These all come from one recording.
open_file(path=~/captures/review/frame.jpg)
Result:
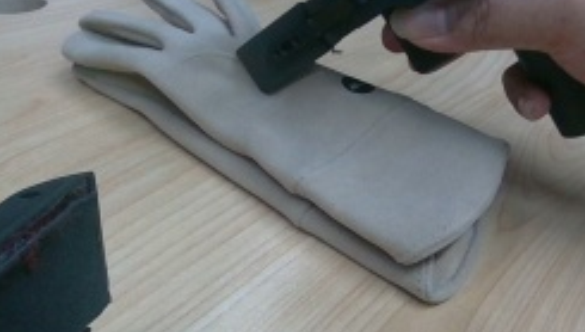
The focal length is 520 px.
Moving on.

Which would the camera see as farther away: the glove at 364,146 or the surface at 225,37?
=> the surface at 225,37
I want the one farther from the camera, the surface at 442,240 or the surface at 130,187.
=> the surface at 130,187
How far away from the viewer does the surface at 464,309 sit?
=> 0.173 metres
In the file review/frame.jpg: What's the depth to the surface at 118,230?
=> 0.195 metres
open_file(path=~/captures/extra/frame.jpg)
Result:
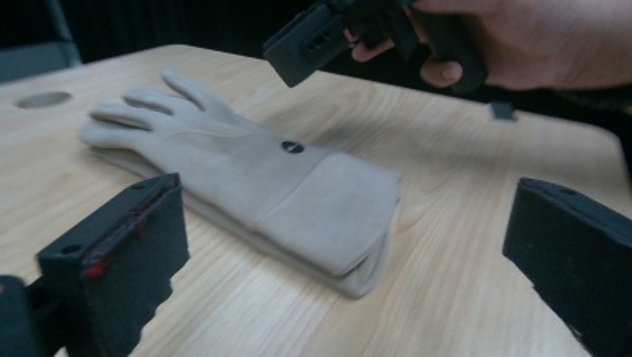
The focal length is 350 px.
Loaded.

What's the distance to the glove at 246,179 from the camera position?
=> 0.219 metres
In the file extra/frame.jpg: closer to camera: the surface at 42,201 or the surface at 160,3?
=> the surface at 42,201
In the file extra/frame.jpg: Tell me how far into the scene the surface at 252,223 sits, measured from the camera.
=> 0.196 metres
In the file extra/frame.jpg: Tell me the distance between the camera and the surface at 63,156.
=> 0.268 metres
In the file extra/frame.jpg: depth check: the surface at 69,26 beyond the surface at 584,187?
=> yes
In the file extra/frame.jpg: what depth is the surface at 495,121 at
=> 0.335 metres
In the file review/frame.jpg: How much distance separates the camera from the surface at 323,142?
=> 0.211 metres
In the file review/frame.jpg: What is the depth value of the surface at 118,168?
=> 0.229 metres
